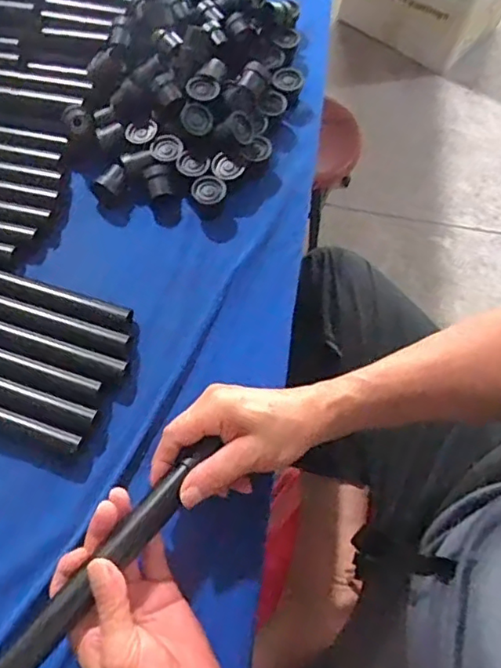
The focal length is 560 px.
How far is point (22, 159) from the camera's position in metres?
0.578

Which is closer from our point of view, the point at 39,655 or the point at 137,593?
the point at 39,655

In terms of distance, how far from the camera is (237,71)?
0.603 metres

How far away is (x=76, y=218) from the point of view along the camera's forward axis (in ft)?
1.850

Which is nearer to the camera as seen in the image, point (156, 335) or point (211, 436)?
point (211, 436)

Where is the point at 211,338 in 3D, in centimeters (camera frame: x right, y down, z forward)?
(-4.2, 0.2, 53.5)

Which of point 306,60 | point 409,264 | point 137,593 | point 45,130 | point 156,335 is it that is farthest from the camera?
point 409,264

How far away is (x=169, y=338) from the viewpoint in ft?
1.718

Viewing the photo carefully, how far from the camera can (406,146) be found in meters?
1.456

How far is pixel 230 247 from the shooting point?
577 millimetres

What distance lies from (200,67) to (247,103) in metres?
0.073

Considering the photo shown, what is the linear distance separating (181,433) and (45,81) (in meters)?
0.440

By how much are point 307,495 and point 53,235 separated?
1.265 feet

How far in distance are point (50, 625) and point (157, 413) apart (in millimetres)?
184

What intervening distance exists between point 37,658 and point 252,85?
546mm

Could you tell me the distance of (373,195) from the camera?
54.77 inches

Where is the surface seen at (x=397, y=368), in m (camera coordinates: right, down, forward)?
(0.110, 0.024, 0.460)

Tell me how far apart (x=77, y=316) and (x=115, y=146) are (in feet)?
0.665

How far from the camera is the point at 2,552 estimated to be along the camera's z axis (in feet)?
1.460

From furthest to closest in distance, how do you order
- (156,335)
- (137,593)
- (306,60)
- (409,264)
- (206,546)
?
(409,264) → (306,60) → (156,335) → (206,546) → (137,593)

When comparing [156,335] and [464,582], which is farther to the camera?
[156,335]

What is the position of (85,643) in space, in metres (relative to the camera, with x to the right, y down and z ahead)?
(-0.116, 0.209, 0.384)

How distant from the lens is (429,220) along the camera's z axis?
1392 millimetres
